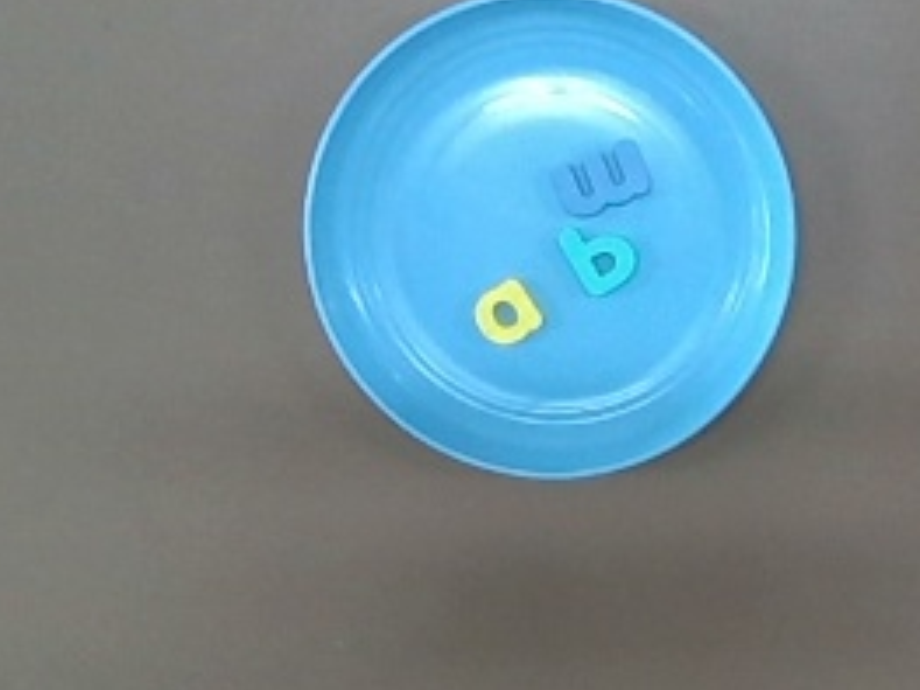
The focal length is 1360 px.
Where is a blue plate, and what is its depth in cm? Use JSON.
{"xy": [554, 222], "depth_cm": 56.1}
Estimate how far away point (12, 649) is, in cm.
60.1
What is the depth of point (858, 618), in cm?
59.8
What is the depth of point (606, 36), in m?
0.540
